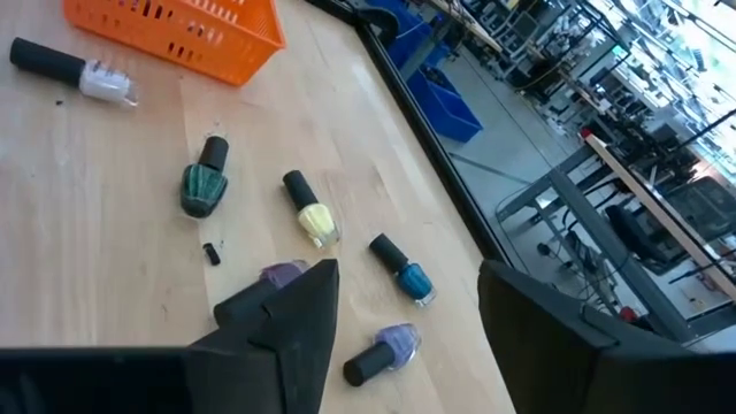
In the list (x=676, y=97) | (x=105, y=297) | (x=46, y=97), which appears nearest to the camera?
(x=105, y=297)

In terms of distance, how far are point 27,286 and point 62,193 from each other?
0.051 m

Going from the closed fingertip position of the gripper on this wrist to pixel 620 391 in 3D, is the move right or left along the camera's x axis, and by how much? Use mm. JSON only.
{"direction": "right", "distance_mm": 26}

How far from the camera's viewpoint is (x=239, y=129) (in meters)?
0.294

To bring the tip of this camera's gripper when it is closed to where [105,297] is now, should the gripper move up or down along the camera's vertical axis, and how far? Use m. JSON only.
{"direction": "down", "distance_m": 0.021}

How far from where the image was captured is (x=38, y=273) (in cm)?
15.6

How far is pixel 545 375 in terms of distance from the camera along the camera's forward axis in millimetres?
72

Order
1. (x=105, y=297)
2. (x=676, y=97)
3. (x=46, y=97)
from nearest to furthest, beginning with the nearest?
1. (x=105, y=297)
2. (x=46, y=97)
3. (x=676, y=97)

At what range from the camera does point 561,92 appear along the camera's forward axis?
493.8 centimetres

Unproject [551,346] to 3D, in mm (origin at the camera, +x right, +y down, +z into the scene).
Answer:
(34, 26, 70)

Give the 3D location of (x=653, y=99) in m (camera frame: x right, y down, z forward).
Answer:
(3.075, -1.194, 3.997)

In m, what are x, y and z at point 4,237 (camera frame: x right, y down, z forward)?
(-0.155, 0.012, 0.157)

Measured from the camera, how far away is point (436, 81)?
3.372 meters

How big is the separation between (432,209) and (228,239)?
0.238m

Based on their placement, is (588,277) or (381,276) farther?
(588,277)

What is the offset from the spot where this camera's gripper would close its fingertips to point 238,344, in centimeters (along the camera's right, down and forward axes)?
(-3.2, 0.3, -4.9)

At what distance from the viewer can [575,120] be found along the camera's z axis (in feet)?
15.768

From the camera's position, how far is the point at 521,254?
2591 millimetres

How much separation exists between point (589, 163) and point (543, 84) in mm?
2926

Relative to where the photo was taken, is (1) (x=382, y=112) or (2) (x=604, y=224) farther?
(2) (x=604, y=224)

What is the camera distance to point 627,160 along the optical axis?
2405 millimetres

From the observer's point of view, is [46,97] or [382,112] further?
[382,112]

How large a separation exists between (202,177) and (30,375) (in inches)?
7.88

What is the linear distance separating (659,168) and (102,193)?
3.165 m

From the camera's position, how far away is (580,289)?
2653 millimetres

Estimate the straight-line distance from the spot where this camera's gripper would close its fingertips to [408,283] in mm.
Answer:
182

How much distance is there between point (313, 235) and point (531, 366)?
7.82 inches
